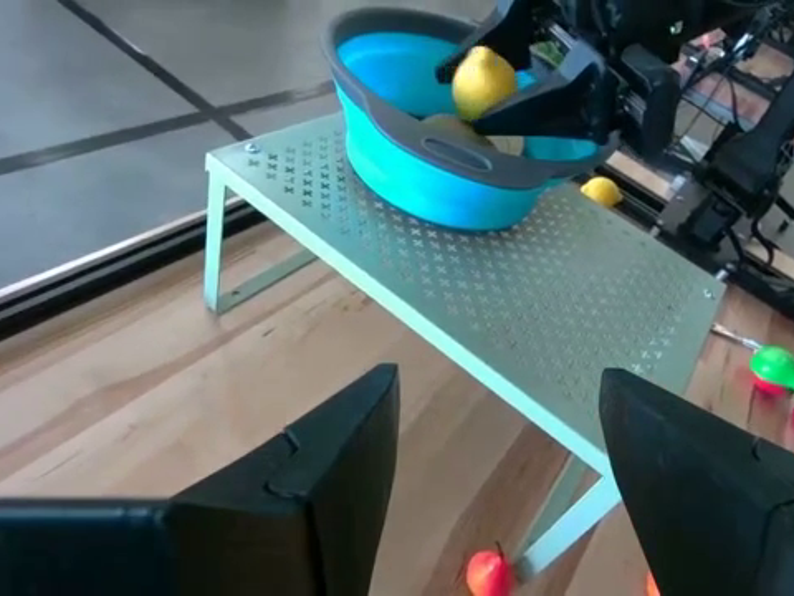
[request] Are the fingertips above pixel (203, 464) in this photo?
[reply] Yes
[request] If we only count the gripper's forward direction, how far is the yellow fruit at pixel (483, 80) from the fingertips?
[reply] 261 millimeters
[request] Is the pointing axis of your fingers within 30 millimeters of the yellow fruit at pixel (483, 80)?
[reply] No
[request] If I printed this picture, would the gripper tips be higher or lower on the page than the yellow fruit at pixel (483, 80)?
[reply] Lower
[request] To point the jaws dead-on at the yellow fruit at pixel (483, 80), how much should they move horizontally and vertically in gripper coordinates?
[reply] Right by 11 millimeters, up by 72 millimeters
